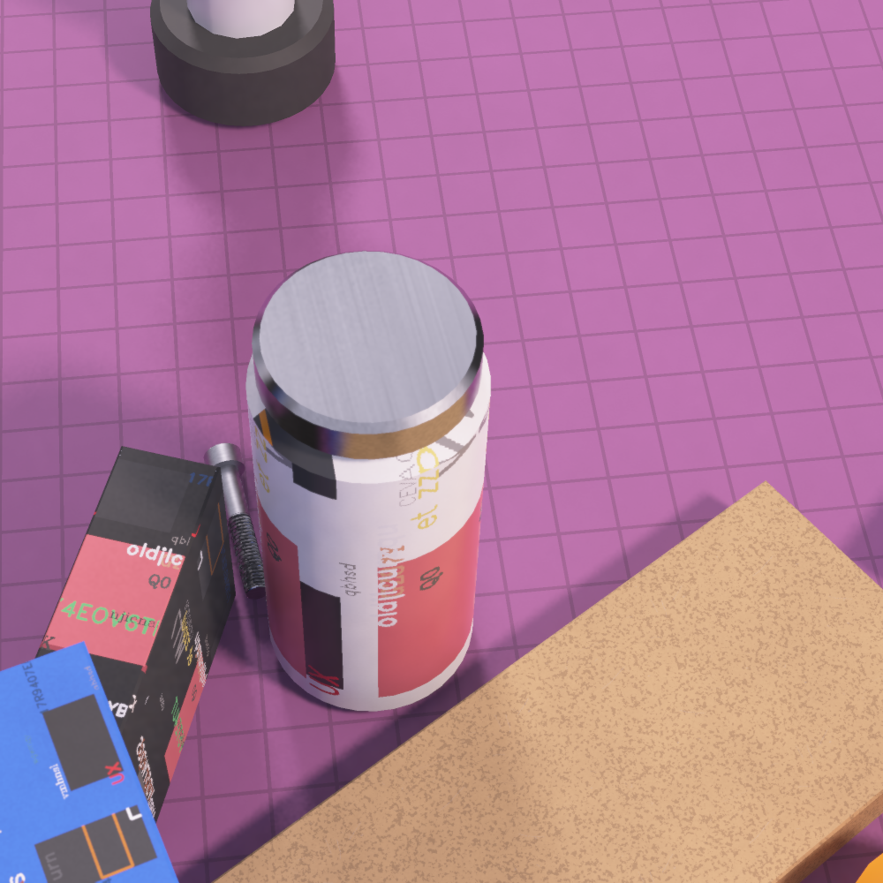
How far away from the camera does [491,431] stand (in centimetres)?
66.2

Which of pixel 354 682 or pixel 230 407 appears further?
pixel 230 407

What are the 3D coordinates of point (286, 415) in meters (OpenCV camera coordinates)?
(-0.038, -0.006, 0.485)

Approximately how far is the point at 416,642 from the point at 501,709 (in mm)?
34

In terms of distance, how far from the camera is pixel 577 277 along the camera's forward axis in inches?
27.62

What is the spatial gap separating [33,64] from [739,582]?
13.71 inches

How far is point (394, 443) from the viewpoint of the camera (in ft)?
1.585

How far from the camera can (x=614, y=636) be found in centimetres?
58.9

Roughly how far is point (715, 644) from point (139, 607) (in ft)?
0.572

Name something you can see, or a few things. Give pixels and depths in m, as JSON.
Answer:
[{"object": "jar", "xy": [369, 474], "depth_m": 0.491}, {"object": "bolt", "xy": [238, 517], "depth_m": 0.629}]

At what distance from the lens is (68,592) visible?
0.537 metres

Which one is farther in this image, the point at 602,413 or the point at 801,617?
the point at 602,413

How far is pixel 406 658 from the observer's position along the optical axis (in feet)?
1.874

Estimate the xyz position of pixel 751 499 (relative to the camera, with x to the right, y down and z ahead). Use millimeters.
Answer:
(98, 18, 619)

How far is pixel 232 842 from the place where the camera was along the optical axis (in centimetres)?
57.6

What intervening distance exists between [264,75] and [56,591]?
21.1 centimetres

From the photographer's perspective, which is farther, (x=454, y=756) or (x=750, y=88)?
(x=750, y=88)

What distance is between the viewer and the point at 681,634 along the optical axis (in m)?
0.590
